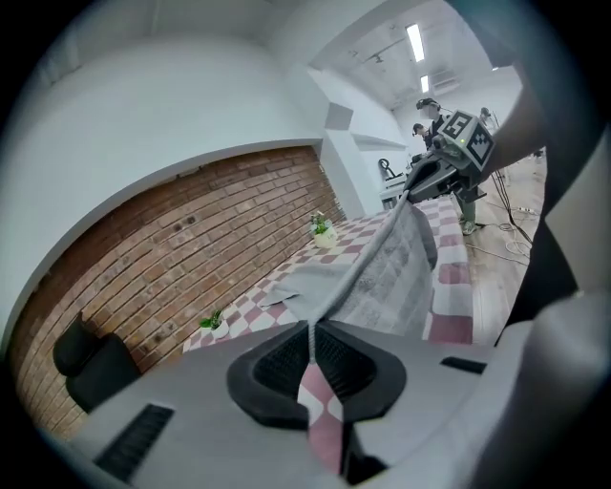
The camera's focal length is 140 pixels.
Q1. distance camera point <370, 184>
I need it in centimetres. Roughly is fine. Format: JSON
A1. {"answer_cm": 126}

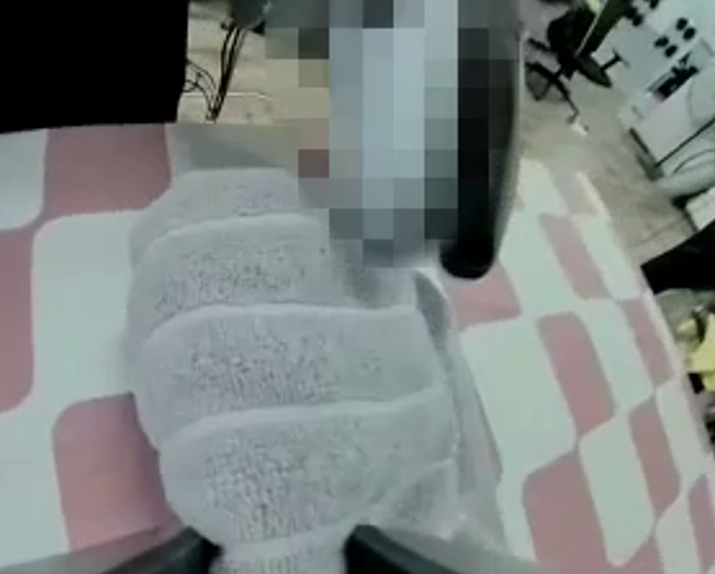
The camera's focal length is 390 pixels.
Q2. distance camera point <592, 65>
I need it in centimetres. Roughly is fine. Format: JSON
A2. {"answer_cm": 254}

